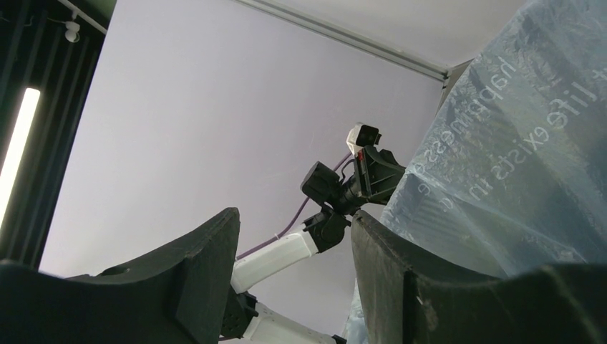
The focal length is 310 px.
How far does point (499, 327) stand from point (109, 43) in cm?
103.1

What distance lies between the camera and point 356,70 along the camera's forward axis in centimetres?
90.4

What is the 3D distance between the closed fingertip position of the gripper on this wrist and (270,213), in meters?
0.78

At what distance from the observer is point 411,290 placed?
2.69 inches

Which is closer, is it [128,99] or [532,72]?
[532,72]

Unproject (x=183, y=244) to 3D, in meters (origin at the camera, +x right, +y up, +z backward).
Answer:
(-0.036, -0.021, -0.096)

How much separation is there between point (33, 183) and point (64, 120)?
1.713 feet

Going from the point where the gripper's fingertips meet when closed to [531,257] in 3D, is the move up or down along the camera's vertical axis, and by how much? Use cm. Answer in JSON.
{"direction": "down", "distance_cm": 3.4}

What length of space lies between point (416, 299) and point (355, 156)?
0.51 m

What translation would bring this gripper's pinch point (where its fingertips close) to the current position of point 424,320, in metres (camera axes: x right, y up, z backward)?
(0.028, -0.011, 0.088)

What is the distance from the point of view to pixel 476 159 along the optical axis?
20.3 centimetres

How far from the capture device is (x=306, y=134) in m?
0.91

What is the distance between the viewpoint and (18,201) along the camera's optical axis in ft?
7.25

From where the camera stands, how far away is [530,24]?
0.525 feet

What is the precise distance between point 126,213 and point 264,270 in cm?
51.7

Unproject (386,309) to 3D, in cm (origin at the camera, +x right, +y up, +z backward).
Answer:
(2.5, -3.8, -8.8)

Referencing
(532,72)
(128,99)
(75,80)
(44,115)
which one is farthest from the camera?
(75,80)

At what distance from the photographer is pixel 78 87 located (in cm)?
237.6

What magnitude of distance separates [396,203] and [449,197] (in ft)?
0.13

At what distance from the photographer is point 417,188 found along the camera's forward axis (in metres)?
0.23

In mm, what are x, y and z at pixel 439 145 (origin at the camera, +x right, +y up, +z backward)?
(98, 21, -215)

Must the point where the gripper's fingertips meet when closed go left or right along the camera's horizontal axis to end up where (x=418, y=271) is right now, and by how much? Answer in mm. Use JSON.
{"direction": "right", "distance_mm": 31}

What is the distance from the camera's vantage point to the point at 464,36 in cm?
70.5

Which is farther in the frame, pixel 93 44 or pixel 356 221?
pixel 93 44

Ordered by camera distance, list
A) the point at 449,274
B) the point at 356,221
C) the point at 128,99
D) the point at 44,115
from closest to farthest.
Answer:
the point at 449,274
the point at 356,221
the point at 128,99
the point at 44,115

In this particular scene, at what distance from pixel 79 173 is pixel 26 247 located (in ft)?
7.38

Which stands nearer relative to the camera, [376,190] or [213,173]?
[376,190]
